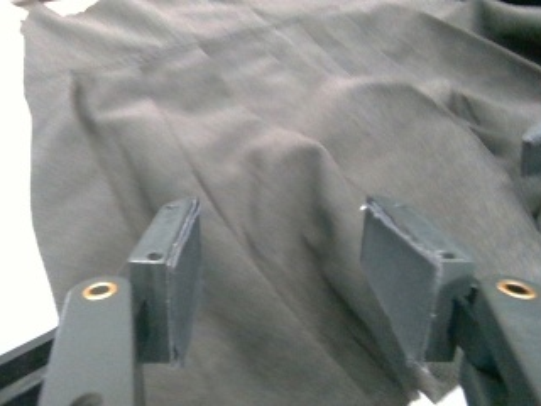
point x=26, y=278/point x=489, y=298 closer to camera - point x=489, y=298
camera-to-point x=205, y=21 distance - 316 mm
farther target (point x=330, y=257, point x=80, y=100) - point x=80, y=100
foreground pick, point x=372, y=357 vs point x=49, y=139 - point x=372, y=357
